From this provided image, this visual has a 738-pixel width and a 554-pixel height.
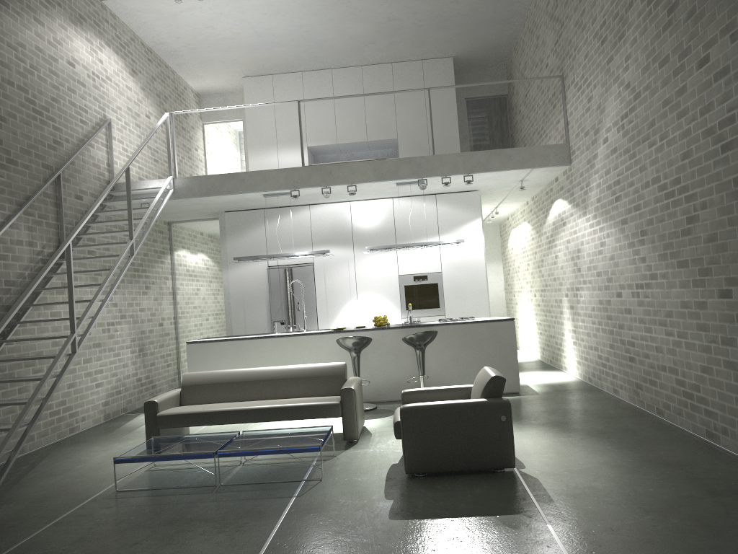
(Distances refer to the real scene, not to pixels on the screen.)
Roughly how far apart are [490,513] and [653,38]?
438cm

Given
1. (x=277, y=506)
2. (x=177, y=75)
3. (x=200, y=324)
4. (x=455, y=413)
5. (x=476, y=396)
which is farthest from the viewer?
(x=177, y=75)

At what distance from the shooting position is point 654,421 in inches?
240

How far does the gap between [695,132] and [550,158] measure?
12.4 ft

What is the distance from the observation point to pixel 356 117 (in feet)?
41.5

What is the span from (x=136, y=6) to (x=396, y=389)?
6.84 m

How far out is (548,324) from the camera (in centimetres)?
1102

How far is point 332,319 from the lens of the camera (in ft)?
34.2

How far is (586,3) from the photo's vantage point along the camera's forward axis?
7557 millimetres

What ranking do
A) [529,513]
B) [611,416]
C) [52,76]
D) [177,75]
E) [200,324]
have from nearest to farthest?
[529,513]
[611,416]
[52,76]
[200,324]
[177,75]

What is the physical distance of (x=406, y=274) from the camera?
1037cm

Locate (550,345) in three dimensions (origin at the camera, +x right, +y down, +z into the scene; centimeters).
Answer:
(313, 119, 1103)

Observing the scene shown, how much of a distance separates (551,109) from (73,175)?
22.3 feet

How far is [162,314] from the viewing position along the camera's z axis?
422 inches

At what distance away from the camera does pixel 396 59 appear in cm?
1250

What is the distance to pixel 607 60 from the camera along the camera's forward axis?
6.97 m

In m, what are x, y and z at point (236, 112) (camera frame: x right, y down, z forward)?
(-2.82, -3.50, 13.63)

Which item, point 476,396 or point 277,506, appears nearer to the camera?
point 277,506

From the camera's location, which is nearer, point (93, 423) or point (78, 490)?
point (78, 490)

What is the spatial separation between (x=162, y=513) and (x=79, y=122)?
19.5ft

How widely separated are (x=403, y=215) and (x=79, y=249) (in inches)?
192

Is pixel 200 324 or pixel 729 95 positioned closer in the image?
pixel 729 95

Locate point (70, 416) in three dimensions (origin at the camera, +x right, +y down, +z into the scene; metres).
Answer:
(-3.58, 1.67, 7.66)
